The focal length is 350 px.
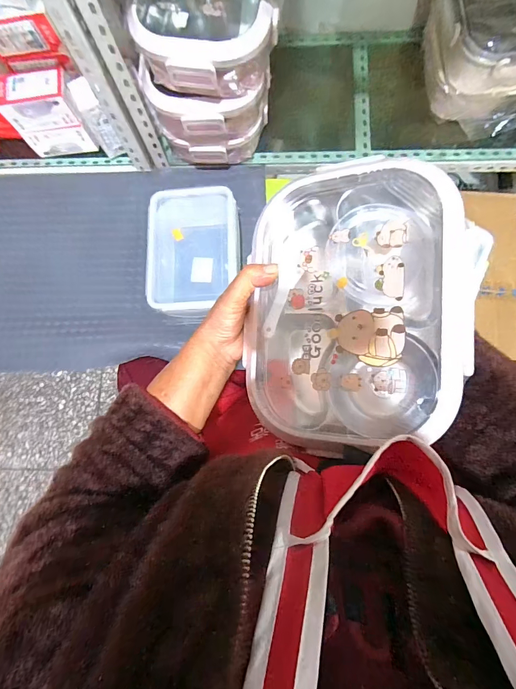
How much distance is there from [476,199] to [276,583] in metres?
0.921

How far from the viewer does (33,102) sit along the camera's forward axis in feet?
1.983

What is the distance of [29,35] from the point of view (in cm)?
57.9

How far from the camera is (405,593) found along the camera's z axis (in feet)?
0.586

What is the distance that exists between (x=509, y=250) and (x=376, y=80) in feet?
1.665

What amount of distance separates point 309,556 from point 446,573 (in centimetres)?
7.2

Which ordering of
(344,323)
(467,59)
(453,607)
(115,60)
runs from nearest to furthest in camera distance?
(453,607), (344,323), (115,60), (467,59)

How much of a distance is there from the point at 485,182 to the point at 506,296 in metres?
0.359

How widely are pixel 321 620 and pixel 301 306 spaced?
23.5cm

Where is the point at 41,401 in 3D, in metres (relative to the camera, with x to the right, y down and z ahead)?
(-0.686, 0.180, 1.106)

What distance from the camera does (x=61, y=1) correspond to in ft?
1.385

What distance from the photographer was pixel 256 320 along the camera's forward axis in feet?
1.150

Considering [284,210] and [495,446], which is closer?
[495,446]

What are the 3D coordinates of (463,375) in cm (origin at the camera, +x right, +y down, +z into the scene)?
(16.6, 2.5, 28.2)

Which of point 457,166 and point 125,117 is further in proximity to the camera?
point 457,166

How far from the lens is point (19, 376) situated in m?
1.107

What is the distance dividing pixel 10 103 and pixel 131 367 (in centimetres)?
49.2

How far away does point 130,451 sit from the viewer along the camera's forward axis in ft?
1.063

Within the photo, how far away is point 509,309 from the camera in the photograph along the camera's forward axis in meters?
0.735

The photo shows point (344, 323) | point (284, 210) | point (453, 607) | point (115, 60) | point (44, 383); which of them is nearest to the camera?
point (453, 607)

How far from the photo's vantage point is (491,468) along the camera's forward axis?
1.036 feet

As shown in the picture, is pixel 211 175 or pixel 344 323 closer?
pixel 344 323

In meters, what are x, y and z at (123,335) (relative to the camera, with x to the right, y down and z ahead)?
(-0.247, -0.017, 0.643)
